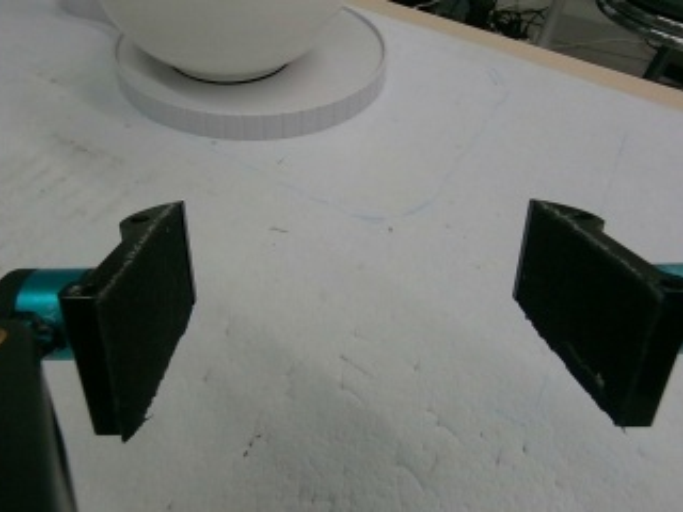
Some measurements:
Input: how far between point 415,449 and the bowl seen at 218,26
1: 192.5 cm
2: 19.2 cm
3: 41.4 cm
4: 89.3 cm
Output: 2
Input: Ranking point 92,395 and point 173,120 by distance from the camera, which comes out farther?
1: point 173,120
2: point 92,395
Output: 1
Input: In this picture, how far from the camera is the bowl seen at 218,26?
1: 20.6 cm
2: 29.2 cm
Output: 1
